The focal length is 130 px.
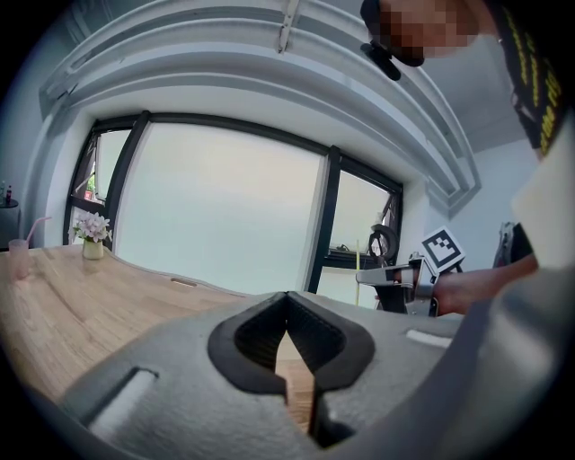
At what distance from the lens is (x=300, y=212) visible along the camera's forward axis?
1.009 meters

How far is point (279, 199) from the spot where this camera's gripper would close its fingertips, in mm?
896

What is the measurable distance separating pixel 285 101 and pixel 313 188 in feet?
2.084

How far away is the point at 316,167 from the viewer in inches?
41.24

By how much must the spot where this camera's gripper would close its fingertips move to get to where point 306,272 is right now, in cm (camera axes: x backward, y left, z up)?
(-85.1, -13.6, -28.4)

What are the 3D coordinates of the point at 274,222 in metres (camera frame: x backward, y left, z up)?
(-0.957, 0.090, 0.033)

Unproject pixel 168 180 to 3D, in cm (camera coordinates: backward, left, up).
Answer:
(-75.9, 85.1, 33.6)

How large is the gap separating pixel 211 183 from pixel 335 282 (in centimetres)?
123.2

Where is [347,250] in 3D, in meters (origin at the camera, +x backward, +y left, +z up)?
(-1.151, -0.540, -0.210)

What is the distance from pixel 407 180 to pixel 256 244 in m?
1.581

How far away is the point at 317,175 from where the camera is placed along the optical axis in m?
1.048

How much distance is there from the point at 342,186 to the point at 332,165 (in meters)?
0.238

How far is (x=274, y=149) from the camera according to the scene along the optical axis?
958 mm

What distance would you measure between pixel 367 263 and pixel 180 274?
1.520 metres

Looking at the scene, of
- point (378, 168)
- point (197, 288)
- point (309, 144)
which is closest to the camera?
point (197, 288)

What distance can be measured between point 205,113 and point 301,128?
29.16 inches

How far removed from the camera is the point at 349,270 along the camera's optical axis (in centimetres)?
110.0

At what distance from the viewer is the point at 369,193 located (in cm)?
123.0

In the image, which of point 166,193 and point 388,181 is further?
point 388,181

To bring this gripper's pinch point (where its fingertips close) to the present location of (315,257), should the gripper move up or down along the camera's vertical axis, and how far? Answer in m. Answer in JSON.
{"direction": "down", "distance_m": 0.159}

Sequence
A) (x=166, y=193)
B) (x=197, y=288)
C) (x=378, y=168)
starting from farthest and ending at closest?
(x=378, y=168)
(x=166, y=193)
(x=197, y=288)

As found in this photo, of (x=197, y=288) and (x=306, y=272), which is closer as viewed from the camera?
(x=197, y=288)

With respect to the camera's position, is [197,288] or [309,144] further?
[309,144]

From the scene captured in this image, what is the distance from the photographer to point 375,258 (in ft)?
1.799

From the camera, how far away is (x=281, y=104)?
65.3 cm

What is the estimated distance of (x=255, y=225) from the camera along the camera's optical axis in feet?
3.029

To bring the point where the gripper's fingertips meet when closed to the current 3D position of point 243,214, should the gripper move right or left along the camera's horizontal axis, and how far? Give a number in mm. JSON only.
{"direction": "left", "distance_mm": 311}
